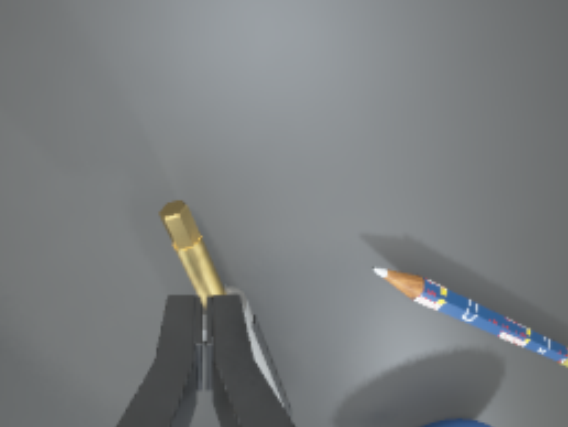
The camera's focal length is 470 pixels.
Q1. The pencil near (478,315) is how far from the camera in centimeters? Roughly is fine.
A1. approximately 15cm

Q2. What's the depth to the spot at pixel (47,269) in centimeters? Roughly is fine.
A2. approximately 13cm

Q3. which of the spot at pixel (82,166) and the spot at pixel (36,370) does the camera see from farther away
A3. the spot at pixel (36,370)

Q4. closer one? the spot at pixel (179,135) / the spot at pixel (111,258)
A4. the spot at pixel (179,135)

